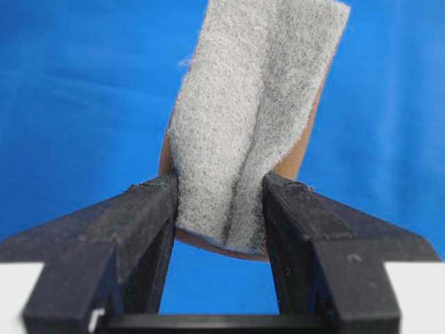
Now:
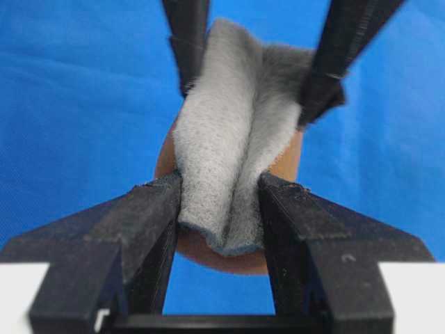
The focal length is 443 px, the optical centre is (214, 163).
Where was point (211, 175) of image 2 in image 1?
moved
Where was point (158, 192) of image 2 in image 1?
on the gripper
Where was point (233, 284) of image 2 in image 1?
hidden
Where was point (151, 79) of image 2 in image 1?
hidden
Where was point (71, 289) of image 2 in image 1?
on the gripper
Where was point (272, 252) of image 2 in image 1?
on the gripper
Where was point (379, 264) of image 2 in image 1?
on the gripper
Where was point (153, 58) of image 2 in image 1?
hidden
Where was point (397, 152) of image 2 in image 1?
out of view
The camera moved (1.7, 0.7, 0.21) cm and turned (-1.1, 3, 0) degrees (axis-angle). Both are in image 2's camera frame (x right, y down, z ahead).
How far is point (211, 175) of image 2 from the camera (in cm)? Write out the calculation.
In image 1: it moved, so can't triangulate
Depth by eye ≈ 14.4 cm
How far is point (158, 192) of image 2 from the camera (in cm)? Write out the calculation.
In image 1: it moves with the camera, so can't triangulate
Depth by eye ≈ 12.5 cm
